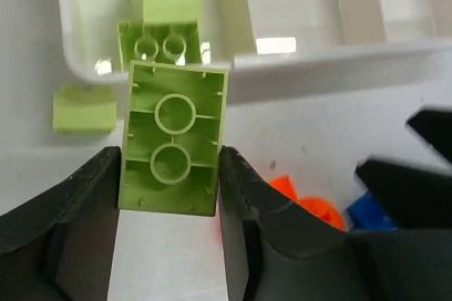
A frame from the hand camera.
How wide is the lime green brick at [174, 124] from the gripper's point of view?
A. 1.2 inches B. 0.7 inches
A

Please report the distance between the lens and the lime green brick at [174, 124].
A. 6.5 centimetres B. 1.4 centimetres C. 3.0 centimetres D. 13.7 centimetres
D

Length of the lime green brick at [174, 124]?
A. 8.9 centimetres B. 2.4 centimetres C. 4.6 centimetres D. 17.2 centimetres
C

